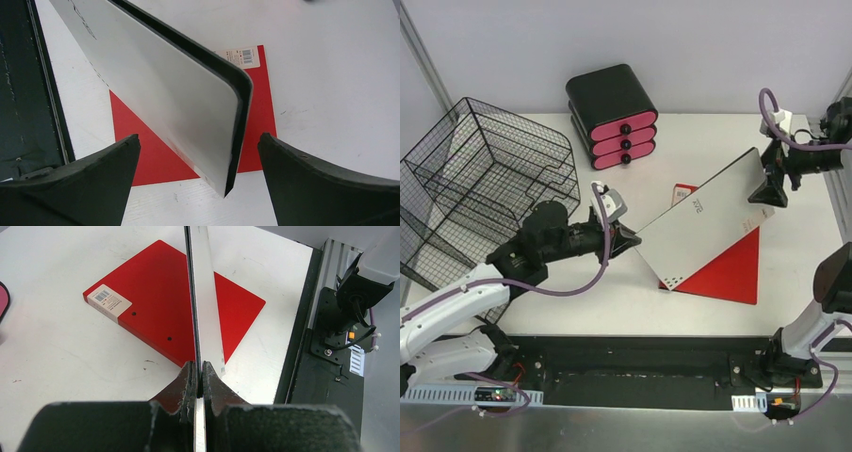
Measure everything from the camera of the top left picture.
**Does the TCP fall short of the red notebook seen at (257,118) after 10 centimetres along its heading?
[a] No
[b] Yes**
b

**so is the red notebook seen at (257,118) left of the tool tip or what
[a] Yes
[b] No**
b

